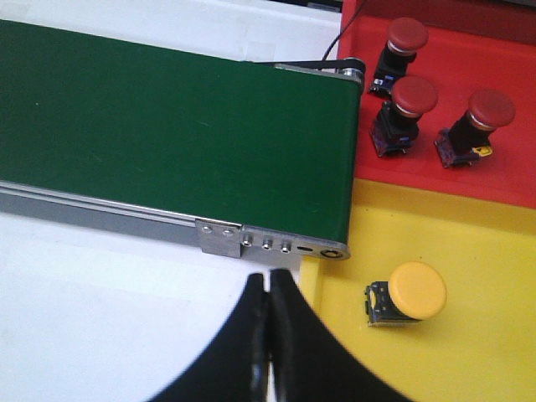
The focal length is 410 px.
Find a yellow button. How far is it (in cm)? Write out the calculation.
Position in the image: (417, 289)
Opposite edges: (399, 308), (435, 271)
Span in the image = √((435 − 399)² + (308 − 271)²) = 52 px
Physical span ≈ 3.6 cm
Depth = focal length × physical span ÷ span in the image = 410 × 3.6 ÷ 52 = 28.4 cm
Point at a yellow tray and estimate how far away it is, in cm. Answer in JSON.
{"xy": [471, 353], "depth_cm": 32.7}
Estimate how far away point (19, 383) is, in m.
0.304
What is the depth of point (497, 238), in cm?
37.4
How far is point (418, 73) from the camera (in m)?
0.454
